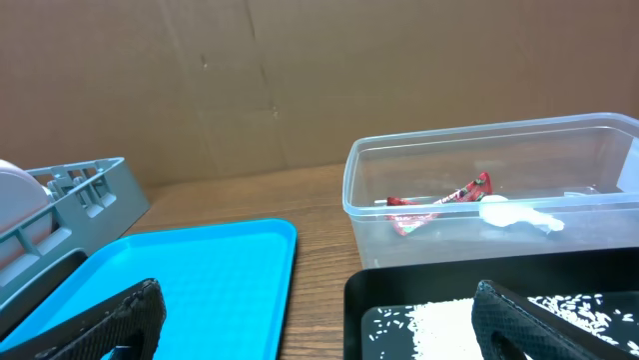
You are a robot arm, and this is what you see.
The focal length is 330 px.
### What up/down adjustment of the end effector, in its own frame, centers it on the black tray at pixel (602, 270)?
11.5 cm down.

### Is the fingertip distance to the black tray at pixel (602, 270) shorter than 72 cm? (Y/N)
Y.

